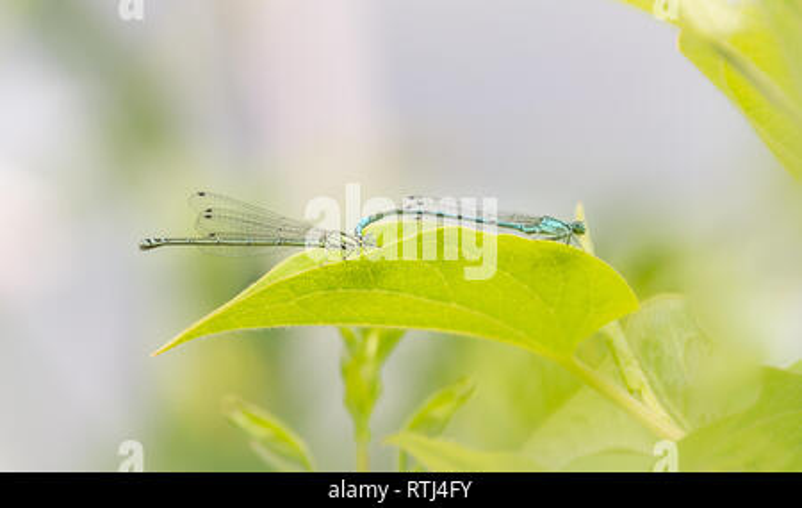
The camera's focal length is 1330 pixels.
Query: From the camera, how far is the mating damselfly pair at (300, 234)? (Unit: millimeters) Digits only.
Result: 188
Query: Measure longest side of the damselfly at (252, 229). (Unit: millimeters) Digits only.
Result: 34
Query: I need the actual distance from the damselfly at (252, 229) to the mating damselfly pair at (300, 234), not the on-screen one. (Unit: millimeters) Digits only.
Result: 18
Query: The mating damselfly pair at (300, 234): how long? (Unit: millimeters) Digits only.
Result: 67
